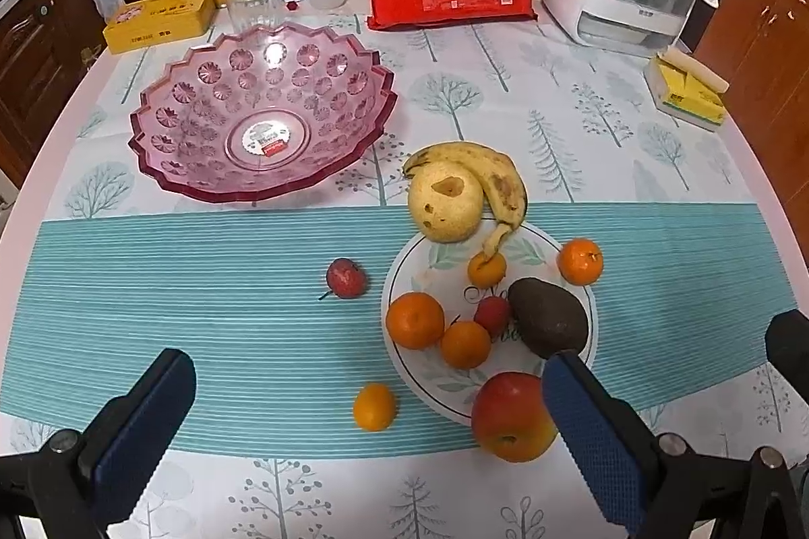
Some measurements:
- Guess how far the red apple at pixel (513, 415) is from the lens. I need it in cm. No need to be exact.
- 25 cm
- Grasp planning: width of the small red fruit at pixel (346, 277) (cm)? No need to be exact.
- 3 cm
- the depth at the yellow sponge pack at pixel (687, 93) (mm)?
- 467 mm
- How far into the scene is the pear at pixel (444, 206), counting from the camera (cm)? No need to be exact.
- 34 cm
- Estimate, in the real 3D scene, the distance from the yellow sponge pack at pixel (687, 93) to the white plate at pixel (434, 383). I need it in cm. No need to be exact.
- 58 cm
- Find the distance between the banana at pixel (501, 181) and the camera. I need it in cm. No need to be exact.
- 35 cm
